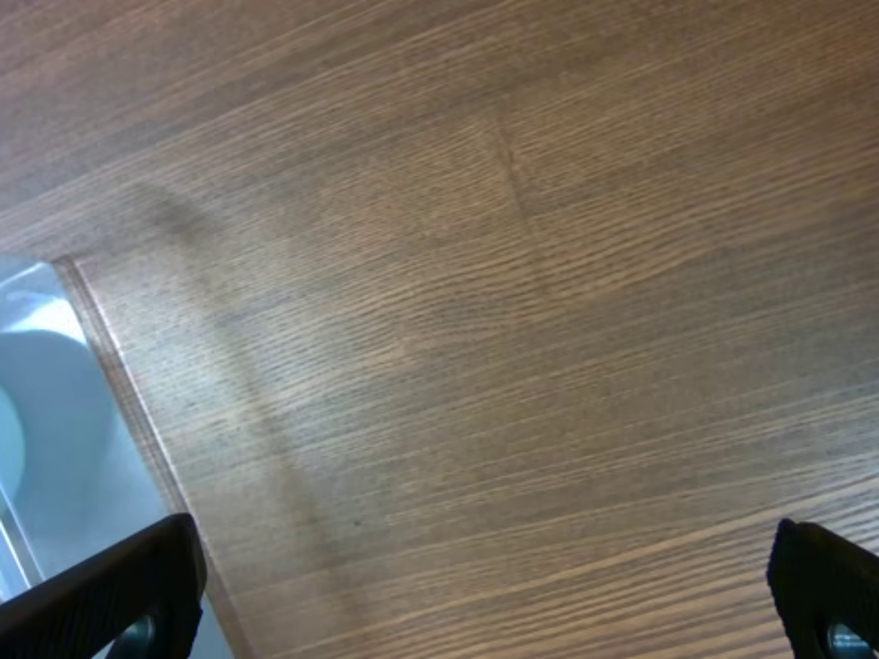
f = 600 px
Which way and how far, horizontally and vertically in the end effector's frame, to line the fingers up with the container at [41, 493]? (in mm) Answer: Move the gripper 251 mm to the left and 144 mm down.
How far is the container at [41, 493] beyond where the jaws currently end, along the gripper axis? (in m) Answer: 0.179 m forward.
